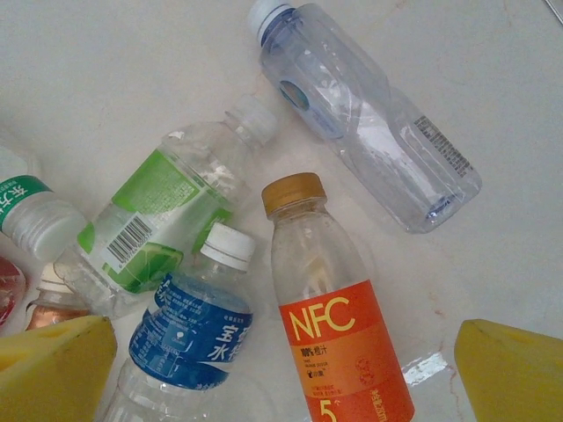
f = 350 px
I want the one farther from the camera, the spot at pixel (464, 105) or the spot at pixel (338, 36).
the spot at pixel (464, 105)
i need the depth for the spot at pixel (168, 40)
268 mm
Distance of the spot at pixel (524, 213) from the lens?
237 mm
The spot at pixel (543, 129): more than 100 mm from the lens or not? (yes/no)
yes
Distance of the spot at pixel (31, 241) relative to the spot at pixel (464, 105)?
306 mm
Less than 100 mm between the lens and the spot at pixel (497, 195)? (yes/no)
no
Give an estimate of the distance between the spot at pixel (543, 129) and the spot at pixel (524, 213).
61 mm
camera to the spot at pixel (31, 241) distance pls
214 mm
